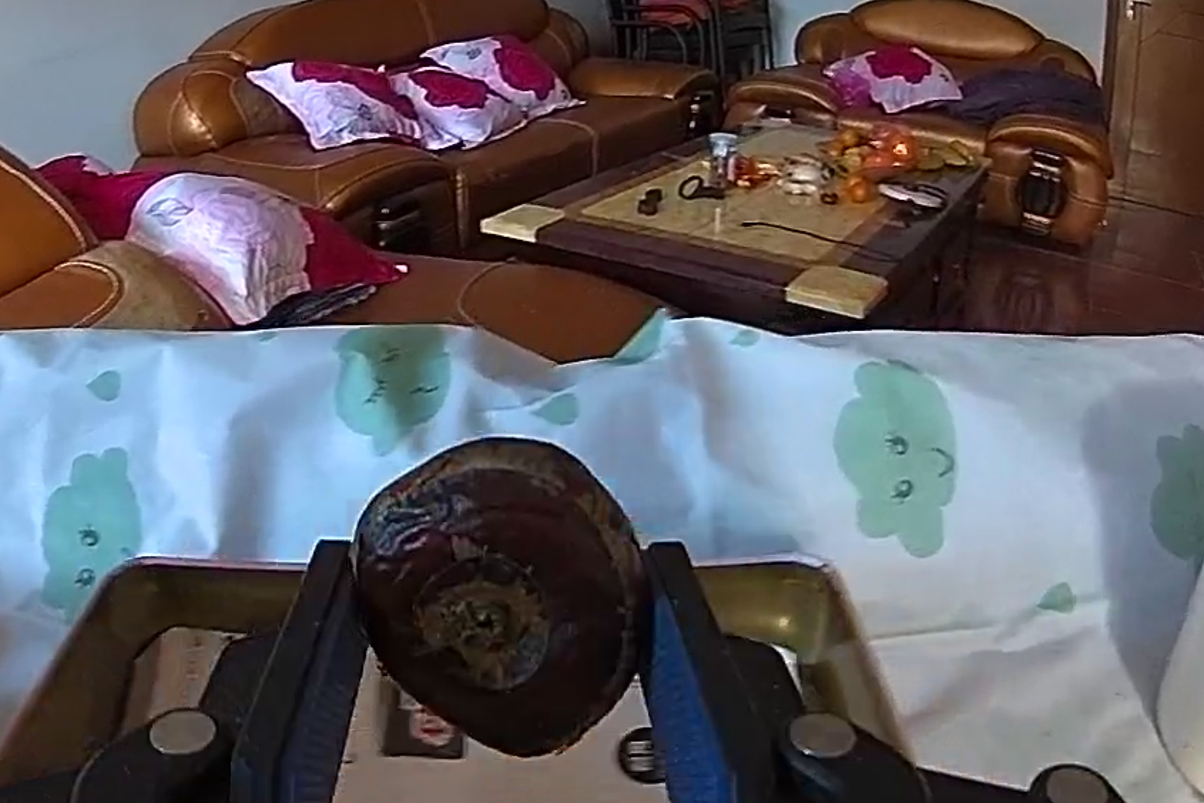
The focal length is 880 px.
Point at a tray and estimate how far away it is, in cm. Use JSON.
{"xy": [841, 629], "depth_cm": 20.0}
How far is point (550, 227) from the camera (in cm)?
168.8
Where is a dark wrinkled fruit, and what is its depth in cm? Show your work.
Location: (502, 615)
Edge pixels: (396, 481), (617, 702)
Apparent size = sqrt((617 - 396)^2 + (702 - 481)^2) = 313 px
Actual size ≈ 4.0 cm
Distance = focal length * actual size / apparent size = 880 * 4.0 / 313 = 11.2 cm
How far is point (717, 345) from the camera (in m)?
0.296
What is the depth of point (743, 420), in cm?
27.5
